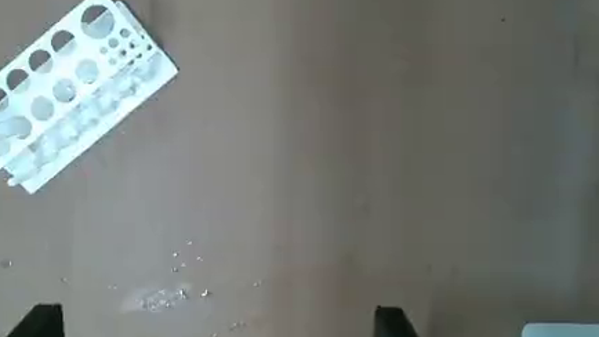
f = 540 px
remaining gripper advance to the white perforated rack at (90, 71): 35.2 cm
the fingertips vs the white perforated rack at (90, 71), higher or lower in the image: lower
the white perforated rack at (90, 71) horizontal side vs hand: left
